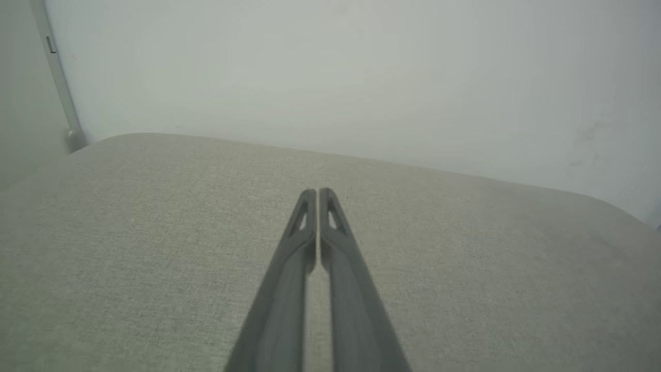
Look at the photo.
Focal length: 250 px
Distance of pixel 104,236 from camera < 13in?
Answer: Yes
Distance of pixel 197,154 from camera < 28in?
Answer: Yes
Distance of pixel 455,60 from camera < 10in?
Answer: No
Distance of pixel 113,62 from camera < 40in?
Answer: Yes
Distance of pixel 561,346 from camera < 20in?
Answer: Yes
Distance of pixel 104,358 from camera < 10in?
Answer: Yes
